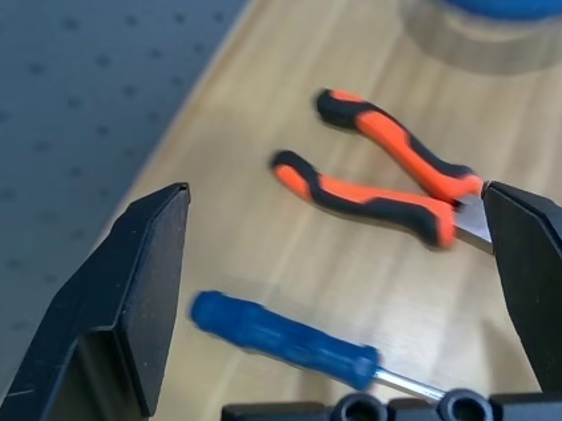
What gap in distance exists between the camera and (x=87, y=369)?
0.269 ft

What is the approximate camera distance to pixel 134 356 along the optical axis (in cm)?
8.7

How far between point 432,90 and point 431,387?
0.14 metres

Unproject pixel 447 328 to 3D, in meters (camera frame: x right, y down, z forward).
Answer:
(0.070, 0.050, 0.218)

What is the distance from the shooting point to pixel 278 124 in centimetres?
28.1

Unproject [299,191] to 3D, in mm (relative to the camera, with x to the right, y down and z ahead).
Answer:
(10, -9, 259)

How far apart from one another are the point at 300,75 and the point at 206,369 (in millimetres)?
160

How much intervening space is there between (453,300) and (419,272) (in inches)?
0.74

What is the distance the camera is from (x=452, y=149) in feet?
0.80

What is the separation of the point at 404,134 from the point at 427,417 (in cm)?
20.3

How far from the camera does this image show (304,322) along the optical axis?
23.8 cm

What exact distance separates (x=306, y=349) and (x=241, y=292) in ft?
0.15

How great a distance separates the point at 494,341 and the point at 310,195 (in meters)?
0.10

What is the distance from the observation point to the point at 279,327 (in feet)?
0.75

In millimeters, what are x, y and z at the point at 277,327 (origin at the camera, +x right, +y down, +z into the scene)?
(-1, 50, 229)

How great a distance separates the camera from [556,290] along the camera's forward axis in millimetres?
91

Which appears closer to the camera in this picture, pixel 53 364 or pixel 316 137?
pixel 53 364

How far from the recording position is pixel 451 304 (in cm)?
22.0

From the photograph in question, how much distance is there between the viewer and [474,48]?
0.26 m

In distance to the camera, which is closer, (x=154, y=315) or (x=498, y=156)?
(x=154, y=315)

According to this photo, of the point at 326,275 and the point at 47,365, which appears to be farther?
the point at 326,275
